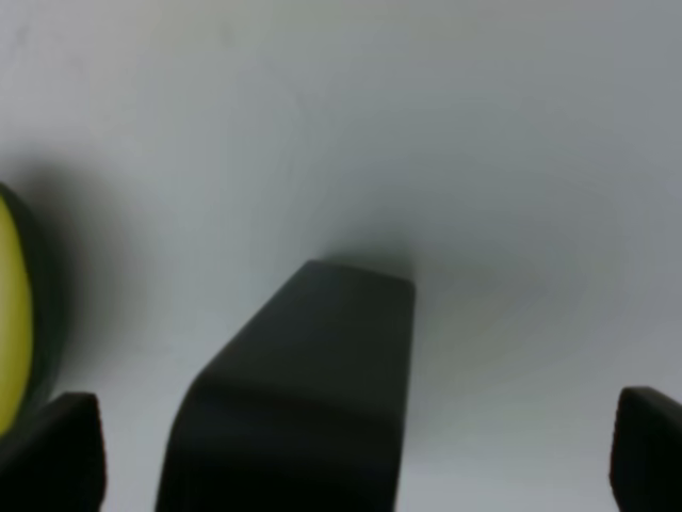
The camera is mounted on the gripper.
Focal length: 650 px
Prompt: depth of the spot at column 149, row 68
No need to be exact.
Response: 0.19 metres

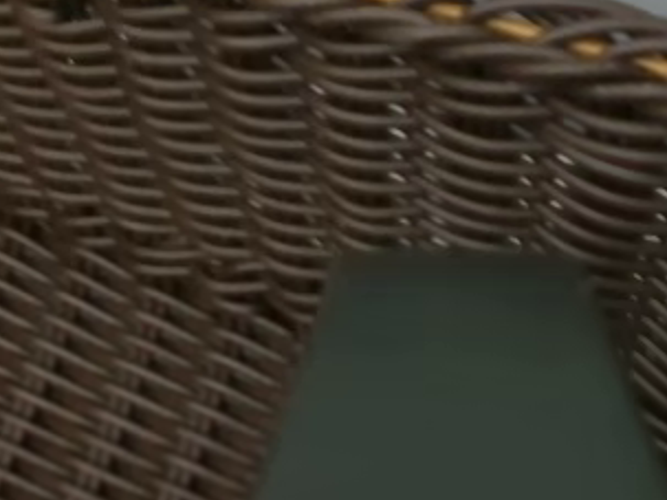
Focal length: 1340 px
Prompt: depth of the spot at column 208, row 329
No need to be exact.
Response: 0.31 metres

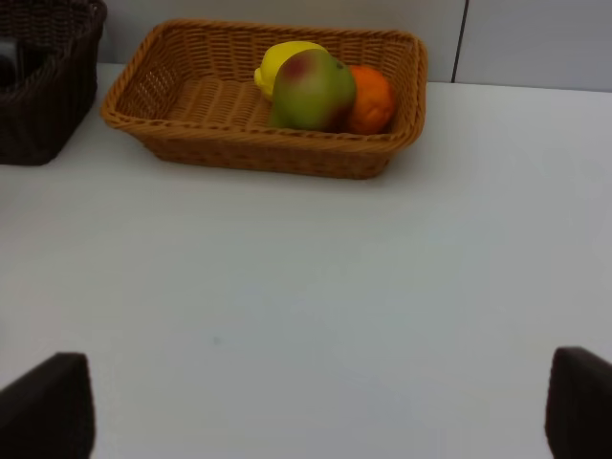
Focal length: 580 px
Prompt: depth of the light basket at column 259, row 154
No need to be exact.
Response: 0.55 metres

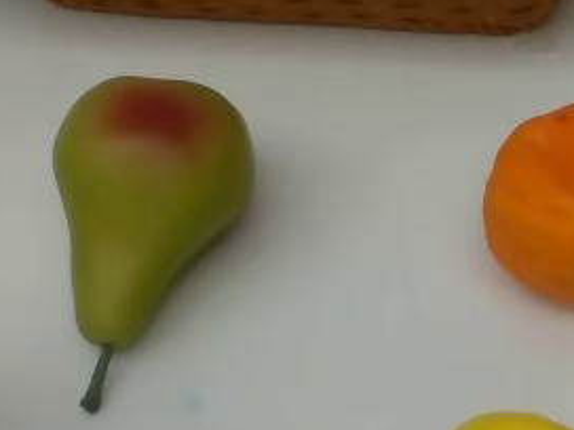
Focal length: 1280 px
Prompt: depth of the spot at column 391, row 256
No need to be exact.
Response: 0.48 metres

